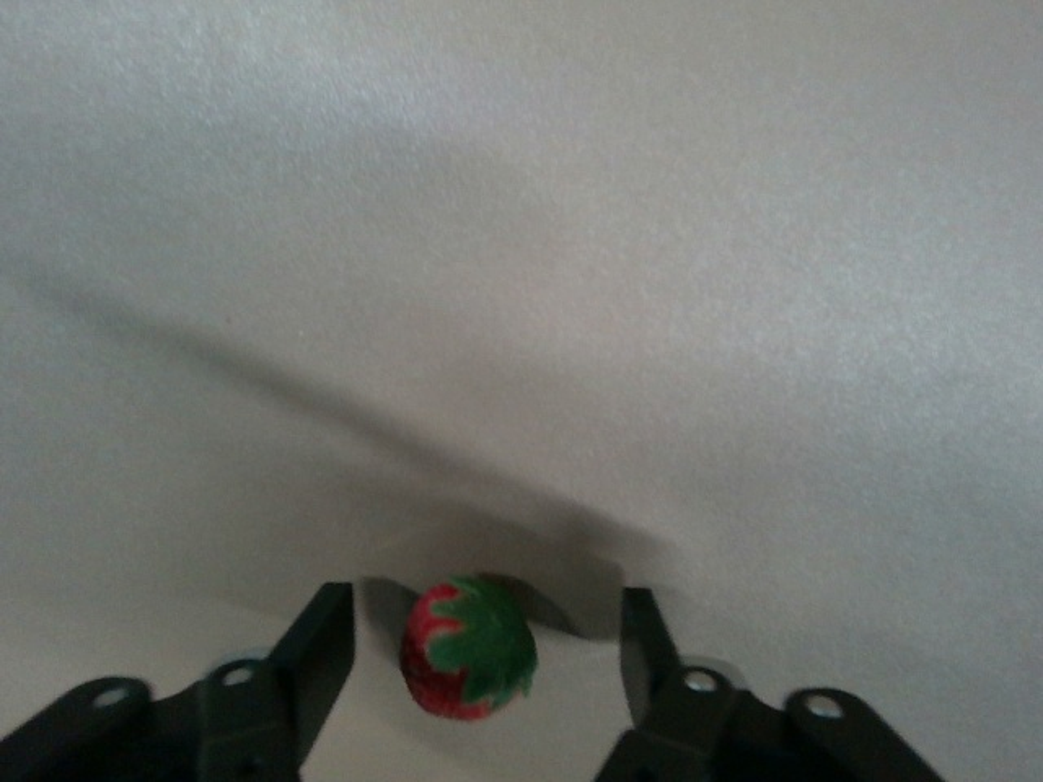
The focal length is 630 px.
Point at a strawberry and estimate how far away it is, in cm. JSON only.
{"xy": [470, 650], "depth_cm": 13.6}
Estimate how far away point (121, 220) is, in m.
0.14
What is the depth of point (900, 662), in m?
0.15
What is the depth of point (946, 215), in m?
0.13
